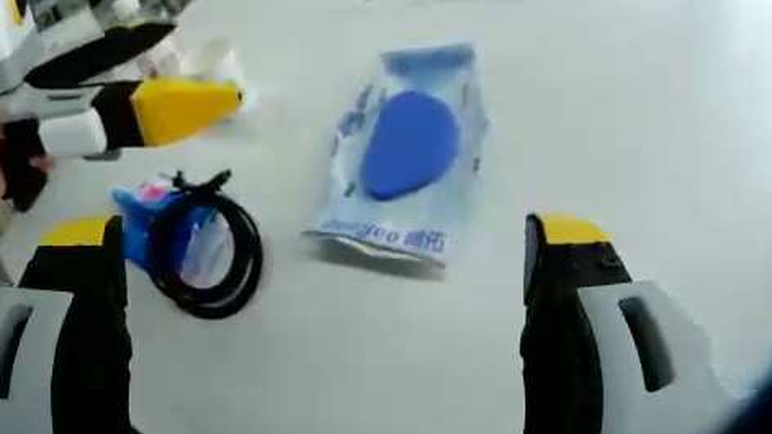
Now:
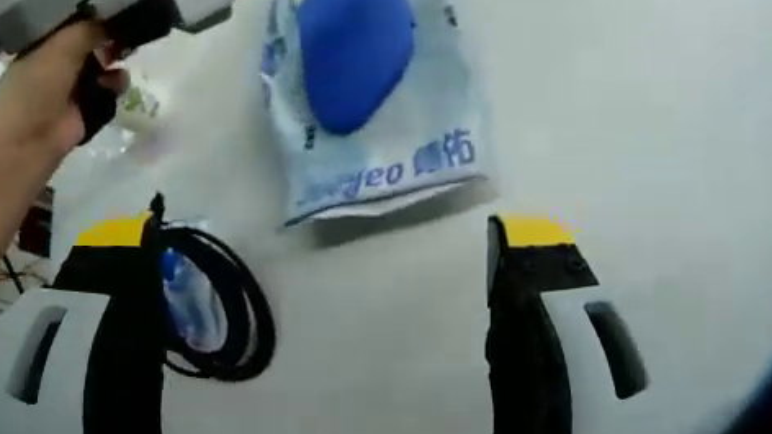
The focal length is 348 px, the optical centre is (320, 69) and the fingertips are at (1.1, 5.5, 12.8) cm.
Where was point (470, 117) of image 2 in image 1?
[453, 228]
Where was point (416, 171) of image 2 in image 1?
[405, 241]
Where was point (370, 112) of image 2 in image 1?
[396, 194]
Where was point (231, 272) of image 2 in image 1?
[248, 239]
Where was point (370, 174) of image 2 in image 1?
[377, 230]
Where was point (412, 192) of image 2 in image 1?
[398, 252]
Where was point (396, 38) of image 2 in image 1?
[439, 158]
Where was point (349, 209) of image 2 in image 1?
[356, 243]
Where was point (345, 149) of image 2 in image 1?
[370, 209]
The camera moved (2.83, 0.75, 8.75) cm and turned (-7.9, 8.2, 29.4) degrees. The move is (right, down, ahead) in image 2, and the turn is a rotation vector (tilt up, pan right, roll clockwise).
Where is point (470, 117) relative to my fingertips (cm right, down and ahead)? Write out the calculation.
In image 1: (453, 228)
Lens distortion: too large to triangulate
Estimated depth ≈ 13.5 cm
Right of the camera ≈ 6.3 cm
Down from the camera ≈ 2.0 cm
Offset = (right, down, depth) − fingertips = (6.3, 2.0, 13.5) − (1.1, 5.5, 12.8) = (5.2, -3.5, 0.7) cm
Would the fingertips close on that exact spot? no
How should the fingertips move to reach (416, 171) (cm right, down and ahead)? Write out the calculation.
In image 1: (405, 241)
Lens distortion: too large to triangulate
Estimated depth ≈ 13.5 cm
Right of the camera ≈ 3.9 cm
Down from the camera ≈ 4.2 cm
Offset = (right, down, depth) − fingertips = (3.9, 4.2, 13.5) − (1.1, 5.5, 12.8) = (2.8, -1.3, 0.7) cm
Would the fingertips close on that exact spot? maybe
